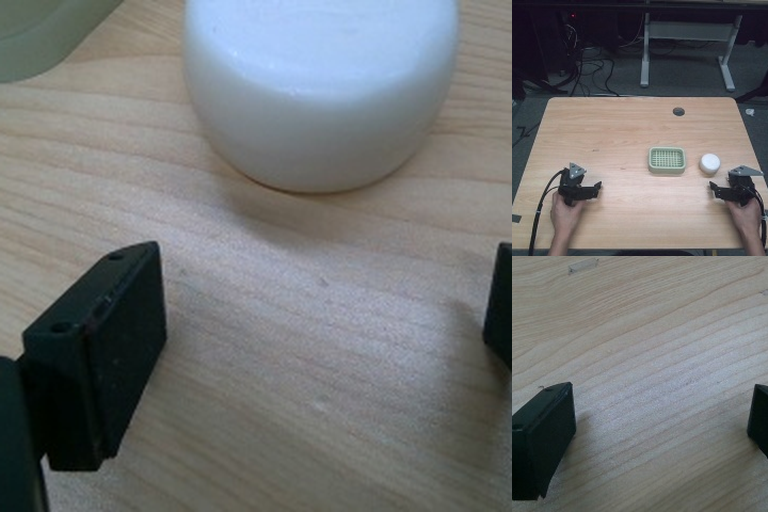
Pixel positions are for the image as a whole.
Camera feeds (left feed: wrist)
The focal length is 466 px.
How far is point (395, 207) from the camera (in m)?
0.121
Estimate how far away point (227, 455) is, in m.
0.094
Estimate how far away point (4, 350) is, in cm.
10.4
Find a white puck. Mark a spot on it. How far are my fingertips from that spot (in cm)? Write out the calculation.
Where the fingertips would meet: at (323, 282), depth ~ 11.2 cm
White puck: at (321, 90), depth ~ 9.4 cm
Ahead = object depth - fingertip depth = 9.4 - 11.2 = -1.8 cm
Right of the fingertips ~ -0.2 cm
Down from the fingertips ~ -4.0 cm
Distance = sqrt(ahead**2 + right**2 + down**2) = sqrt((-1.8)**2 + (-0.2)**2 + (-4.0)**2) = 4.4 cm
